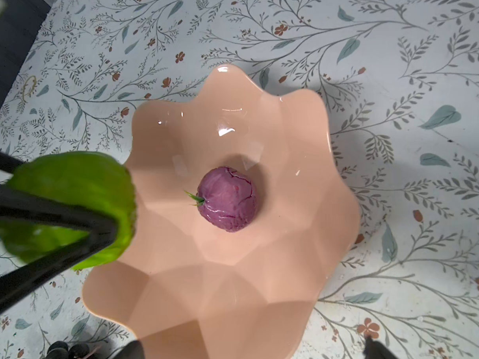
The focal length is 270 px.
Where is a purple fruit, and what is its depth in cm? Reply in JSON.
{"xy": [225, 198], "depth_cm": 22.3}
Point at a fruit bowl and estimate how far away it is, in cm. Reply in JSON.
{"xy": [212, 293], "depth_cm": 24.8}
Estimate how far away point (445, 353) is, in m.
0.192
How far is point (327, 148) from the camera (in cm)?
20.5
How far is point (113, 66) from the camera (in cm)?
42.2
